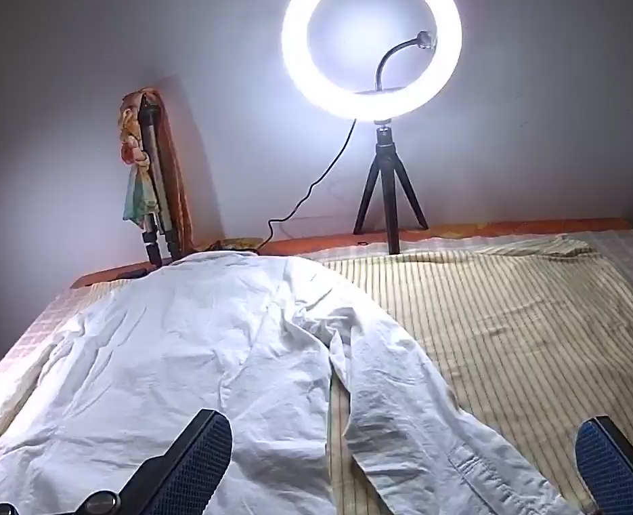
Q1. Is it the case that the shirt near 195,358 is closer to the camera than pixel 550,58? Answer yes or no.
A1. yes

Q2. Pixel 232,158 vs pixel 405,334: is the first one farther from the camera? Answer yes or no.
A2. yes

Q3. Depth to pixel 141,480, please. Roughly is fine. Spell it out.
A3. eight centimetres

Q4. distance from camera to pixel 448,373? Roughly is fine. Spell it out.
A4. forty-one centimetres

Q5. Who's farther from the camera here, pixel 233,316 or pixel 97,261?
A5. pixel 97,261

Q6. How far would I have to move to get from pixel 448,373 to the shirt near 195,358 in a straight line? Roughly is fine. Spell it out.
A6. thirty centimetres

